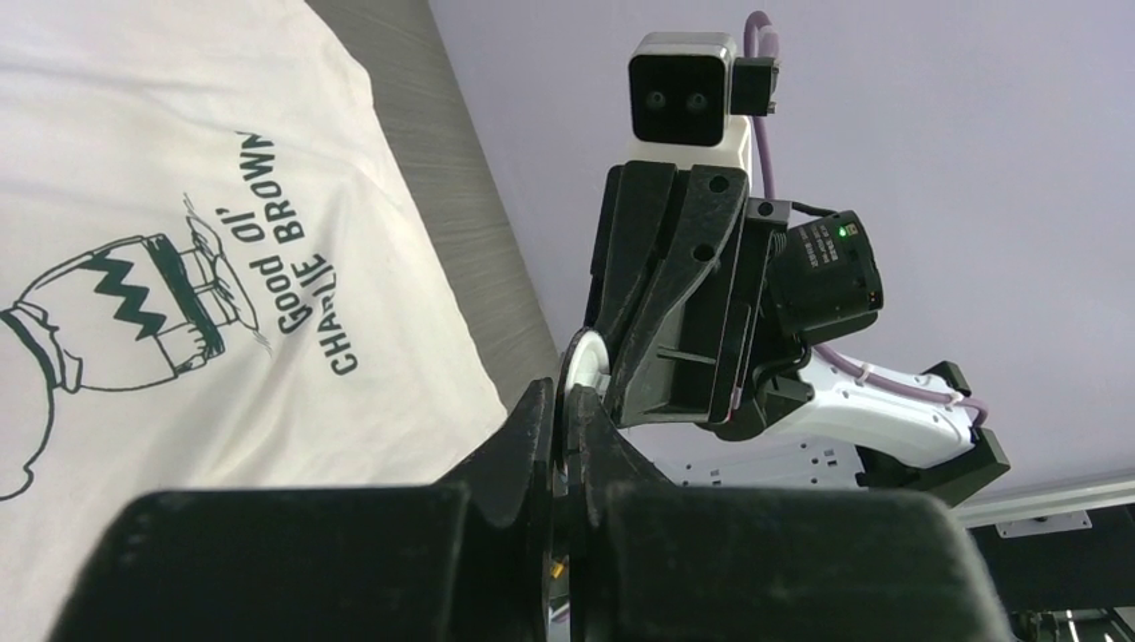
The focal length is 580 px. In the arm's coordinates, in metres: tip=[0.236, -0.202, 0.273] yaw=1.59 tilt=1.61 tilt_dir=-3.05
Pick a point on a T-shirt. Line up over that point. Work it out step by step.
T-shirt: at (238, 351)
Going straight down, the gripper lands at: (9, 580)
Offset right in the picture ~ 0.037 m
Offset up in the picture ~ 0.155 m
Picture right, in the arm's axes = (cos(yaw), sin(yaw)) = (cos(1.59), sin(1.59)) = (-0.019, 1.000)
Picture up, in the arm's axes = (-sin(yaw), cos(yaw)) = (-1.000, -0.019)
Move = offset right * picture right + offset up * picture up = 0.037 * (-0.019, 1.000) + 0.155 * (-1.000, -0.019) = (-0.156, 0.034) m
Goal = tip + move = (0.236, -0.202) + (-0.156, 0.034) = (0.080, -0.168) m
Distance to move = sqrt((-0.156)**2 + 0.034**2) = 0.160 m
Lined up before the move (within 0.02 m)? 0.160 >= 0.02, so no
